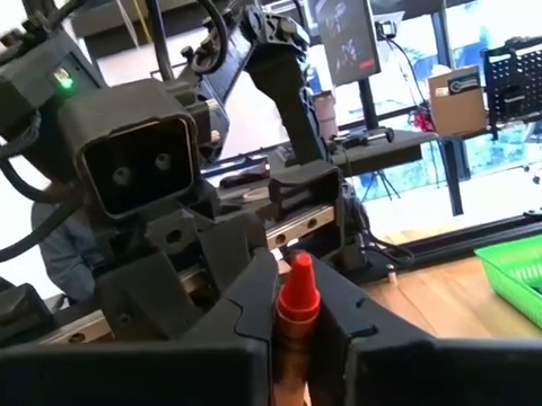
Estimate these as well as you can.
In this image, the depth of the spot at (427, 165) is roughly 3.340 m.
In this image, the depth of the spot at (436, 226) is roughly 0.739 m.
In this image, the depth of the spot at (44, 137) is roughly 0.181 m.
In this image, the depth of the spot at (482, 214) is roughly 0.730 m.
